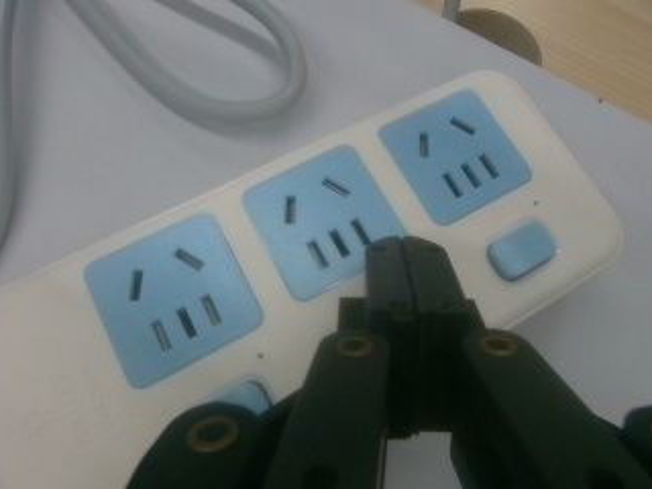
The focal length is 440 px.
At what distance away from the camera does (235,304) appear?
110 millimetres

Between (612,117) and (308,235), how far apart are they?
13.2 centimetres

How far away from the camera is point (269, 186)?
4.71 inches

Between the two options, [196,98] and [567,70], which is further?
[567,70]

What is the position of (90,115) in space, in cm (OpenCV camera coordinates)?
(-8.1, -4.5, 15.9)

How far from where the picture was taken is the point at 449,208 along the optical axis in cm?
11.8

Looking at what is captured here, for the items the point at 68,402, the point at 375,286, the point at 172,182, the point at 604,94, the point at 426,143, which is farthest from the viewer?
the point at 604,94

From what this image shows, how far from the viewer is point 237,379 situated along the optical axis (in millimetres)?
105

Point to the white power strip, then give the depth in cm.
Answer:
(288, 276), 11.2 cm

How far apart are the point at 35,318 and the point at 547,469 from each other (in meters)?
0.112

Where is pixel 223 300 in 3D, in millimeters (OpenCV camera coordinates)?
(-25, 14, 111)

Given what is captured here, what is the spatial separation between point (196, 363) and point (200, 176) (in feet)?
0.229

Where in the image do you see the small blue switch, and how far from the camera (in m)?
(524, 249), 0.113 m

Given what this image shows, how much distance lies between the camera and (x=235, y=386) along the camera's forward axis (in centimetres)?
10.5

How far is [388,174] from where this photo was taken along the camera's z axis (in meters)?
0.121

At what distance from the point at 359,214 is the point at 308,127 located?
5.6cm

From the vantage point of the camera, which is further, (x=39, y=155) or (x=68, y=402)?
(x=39, y=155)

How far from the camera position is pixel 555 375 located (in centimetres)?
6.1

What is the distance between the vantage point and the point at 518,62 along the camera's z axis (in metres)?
0.170
